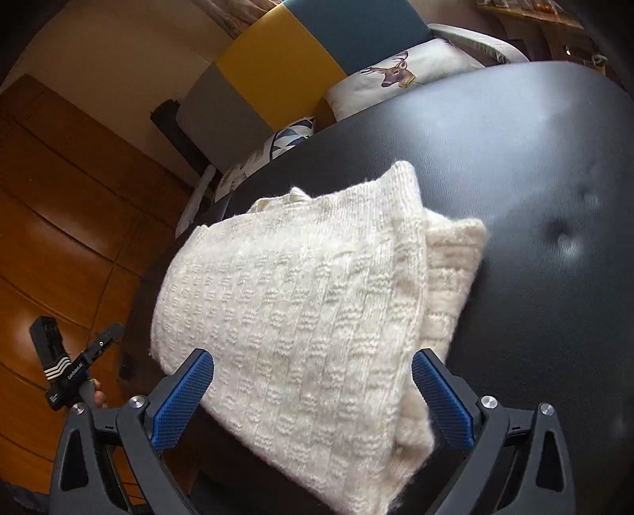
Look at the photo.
Am I right that the spot at pixel column 505, row 395 is closer to the camera than the spot at pixel column 369, row 72, or not?
yes
For this photo, is the spot at pixel column 162, row 235 or the spot at pixel column 240, row 149 closer to the camera?
spot at pixel column 240, row 149
Tell me how far into the scene the spot at pixel column 180, row 168 sits, measured from the camera. Give it in mm.
1414
What's the depth to the spot at pixel column 483, row 172 in mm?
160
